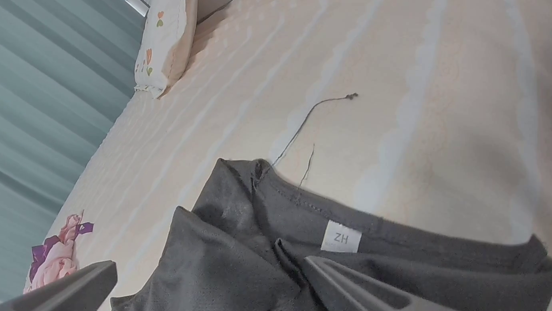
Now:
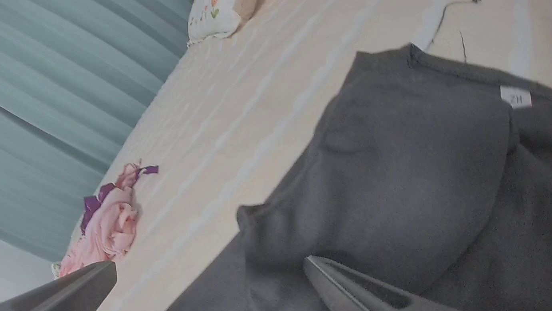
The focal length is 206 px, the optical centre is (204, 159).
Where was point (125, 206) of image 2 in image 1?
[65, 262]
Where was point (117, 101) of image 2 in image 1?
[68, 141]
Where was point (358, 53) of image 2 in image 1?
[219, 161]
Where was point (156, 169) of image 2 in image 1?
[91, 228]
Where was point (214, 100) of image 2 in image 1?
[135, 168]
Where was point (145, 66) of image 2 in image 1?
[96, 106]
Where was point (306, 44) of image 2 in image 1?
[201, 130]
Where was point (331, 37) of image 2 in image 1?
[218, 128]
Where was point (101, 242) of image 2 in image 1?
hidden
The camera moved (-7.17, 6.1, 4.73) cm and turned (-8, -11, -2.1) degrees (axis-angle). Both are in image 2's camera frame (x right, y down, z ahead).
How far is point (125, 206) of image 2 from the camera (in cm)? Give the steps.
Same point in image 1: (65, 262)
Lens distortion: too large to triangulate
Depth: about 39.0 cm
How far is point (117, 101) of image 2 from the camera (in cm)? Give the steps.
Same point in image 1: (68, 141)
Lens distortion: too large to triangulate
Depth: about 141.1 cm
